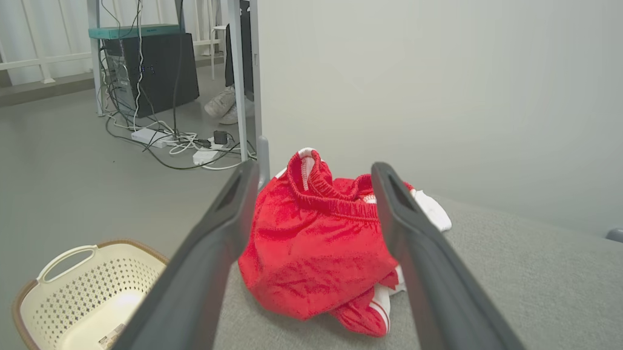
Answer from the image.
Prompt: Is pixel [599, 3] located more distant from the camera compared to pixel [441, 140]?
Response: Nope.

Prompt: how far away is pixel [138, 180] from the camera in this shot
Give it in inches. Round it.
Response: The camera is 52 in from pixel [138, 180].

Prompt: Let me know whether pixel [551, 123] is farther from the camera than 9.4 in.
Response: Yep.

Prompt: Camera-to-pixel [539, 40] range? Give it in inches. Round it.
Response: Estimated at 21 in.

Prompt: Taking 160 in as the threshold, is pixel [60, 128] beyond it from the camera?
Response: Nope.

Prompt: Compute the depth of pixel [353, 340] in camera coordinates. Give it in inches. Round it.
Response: Roughly 11 in from the viewpoint.

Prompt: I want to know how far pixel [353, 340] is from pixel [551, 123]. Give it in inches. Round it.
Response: Around 24 in, point to point.

